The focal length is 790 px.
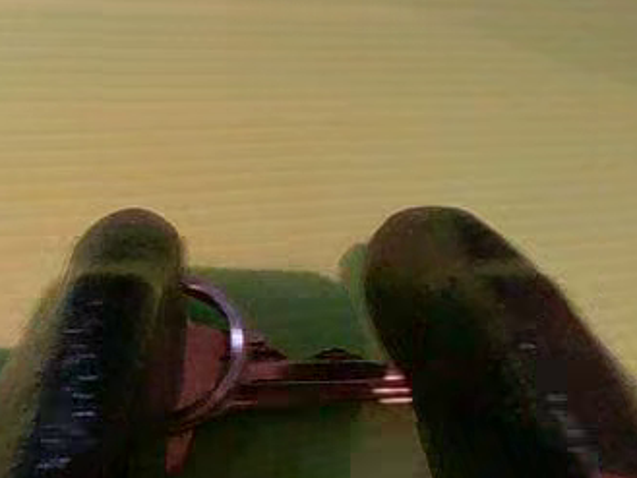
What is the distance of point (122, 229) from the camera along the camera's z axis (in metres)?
0.10

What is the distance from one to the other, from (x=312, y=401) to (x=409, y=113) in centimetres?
5.8

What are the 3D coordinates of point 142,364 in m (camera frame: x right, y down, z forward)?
(-0.016, 0.011, 0.069)

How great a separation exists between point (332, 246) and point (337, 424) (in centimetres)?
2.6

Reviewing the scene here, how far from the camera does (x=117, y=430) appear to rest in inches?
2.44

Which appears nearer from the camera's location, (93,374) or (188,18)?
(93,374)

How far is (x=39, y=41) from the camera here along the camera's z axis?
0.12 m

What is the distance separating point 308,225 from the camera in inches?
4.72

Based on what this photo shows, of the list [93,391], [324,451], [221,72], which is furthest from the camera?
[221,72]

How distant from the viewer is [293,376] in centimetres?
11.0

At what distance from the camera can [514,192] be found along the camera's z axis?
0.461ft

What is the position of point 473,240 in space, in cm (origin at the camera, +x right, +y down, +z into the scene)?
(1.8, 0.0, 9.5)

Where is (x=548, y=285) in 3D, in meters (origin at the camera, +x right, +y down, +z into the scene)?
(0.024, 0.005, 0.085)

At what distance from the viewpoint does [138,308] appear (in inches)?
2.93

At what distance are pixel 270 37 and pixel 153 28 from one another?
0.070 feet

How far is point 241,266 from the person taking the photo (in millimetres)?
112

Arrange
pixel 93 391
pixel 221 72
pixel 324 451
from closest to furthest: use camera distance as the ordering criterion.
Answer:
pixel 93 391, pixel 324 451, pixel 221 72

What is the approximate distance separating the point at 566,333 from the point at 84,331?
43mm

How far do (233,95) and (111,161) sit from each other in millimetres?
26

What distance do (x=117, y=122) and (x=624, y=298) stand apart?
0.09 m

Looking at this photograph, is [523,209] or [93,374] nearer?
[93,374]

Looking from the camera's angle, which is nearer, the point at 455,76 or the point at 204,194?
the point at 204,194

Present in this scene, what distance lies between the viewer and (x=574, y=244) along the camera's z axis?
0.14 meters
